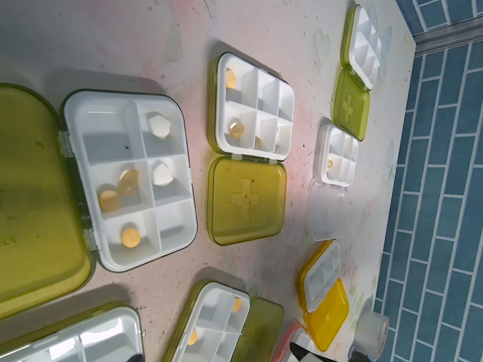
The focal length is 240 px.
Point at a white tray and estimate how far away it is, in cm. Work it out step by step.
Position in the image: (114, 143)
Opposite edges: (83, 185), (188, 163)
Apparent size = √((188 − 83)² + (185 − 163)²) = 107 px
Real size ≈ 6.2 cm
Distance from the camera = focal length × real size / apparent size = 240 × 6.2 / 107 = 13.9 cm
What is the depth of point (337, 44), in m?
0.308
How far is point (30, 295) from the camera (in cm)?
12.9
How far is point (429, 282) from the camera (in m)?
0.602
